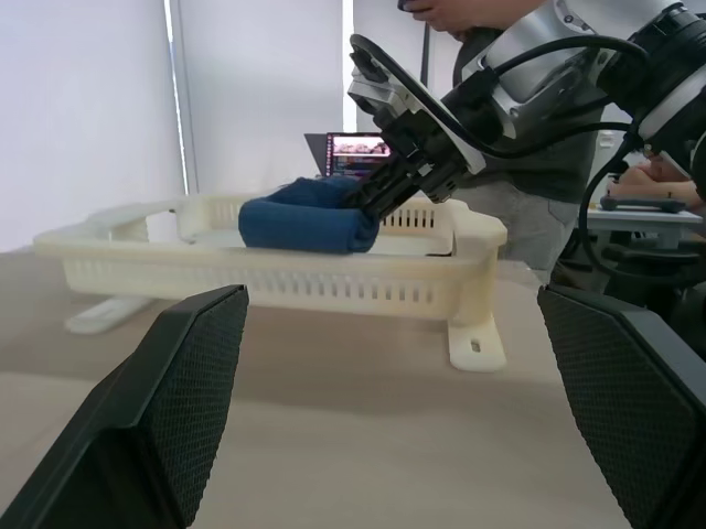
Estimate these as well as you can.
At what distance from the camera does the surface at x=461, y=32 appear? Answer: 35.5 inches
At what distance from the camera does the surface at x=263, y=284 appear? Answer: 13.4 inches
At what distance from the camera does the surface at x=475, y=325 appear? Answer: 15.7 inches
